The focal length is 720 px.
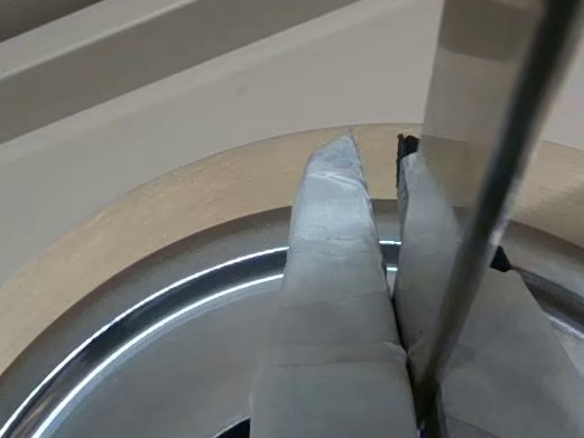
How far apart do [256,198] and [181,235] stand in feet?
0.081

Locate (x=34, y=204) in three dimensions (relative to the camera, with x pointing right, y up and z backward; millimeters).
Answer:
(-83, 5, -238)

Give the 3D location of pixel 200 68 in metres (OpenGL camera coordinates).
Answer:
(-0.031, 0.051, -0.243)

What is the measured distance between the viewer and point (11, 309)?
218 mm

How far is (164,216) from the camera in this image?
220mm

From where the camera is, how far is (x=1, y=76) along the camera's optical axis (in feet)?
0.750

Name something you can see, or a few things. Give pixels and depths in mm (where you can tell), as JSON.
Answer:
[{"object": "lid", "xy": [145, 394], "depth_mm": 204}, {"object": "flat steel utensil handle", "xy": [503, 12]}]

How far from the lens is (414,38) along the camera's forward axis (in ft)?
0.760

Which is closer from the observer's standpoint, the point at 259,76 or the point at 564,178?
the point at 564,178

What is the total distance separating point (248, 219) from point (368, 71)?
0.063m

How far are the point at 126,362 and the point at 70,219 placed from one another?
53 mm

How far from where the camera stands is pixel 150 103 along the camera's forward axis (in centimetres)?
24.2

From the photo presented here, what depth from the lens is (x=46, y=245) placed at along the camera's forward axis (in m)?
0.230

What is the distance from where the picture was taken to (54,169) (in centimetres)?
24.1

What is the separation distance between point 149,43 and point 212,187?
0.174 feet

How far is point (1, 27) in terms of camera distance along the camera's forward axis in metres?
0.242
